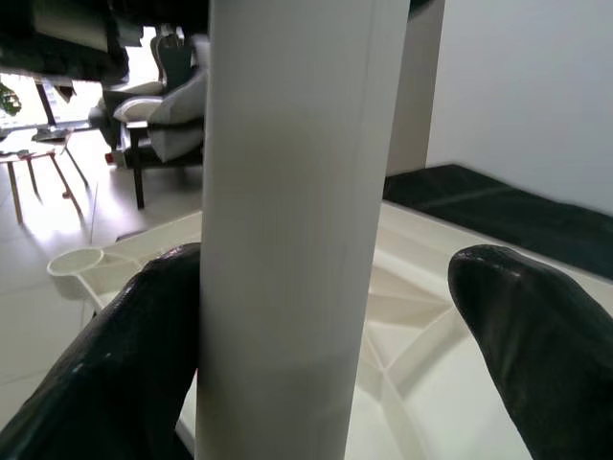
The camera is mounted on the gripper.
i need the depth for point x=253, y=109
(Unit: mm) Looks like 64 mm.
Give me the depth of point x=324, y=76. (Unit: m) Looks like 0.063 m.
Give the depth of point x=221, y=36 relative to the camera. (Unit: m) It's 0.066 m away.
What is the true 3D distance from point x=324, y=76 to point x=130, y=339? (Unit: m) Roughly 0.053 m.
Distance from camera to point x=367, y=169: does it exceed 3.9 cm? Yes.
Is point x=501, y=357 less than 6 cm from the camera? No.
